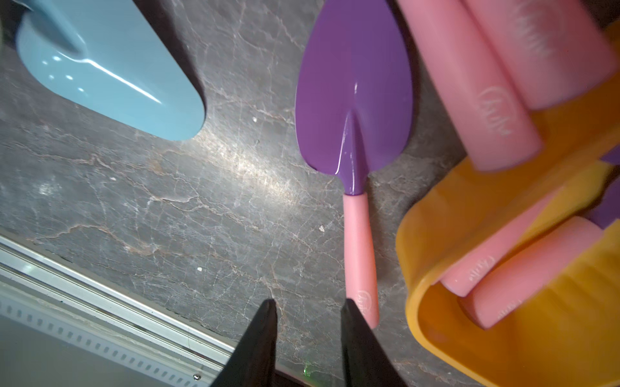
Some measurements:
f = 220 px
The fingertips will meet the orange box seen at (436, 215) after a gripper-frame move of 8 cm right, 2 cm up and 5 cm forward.
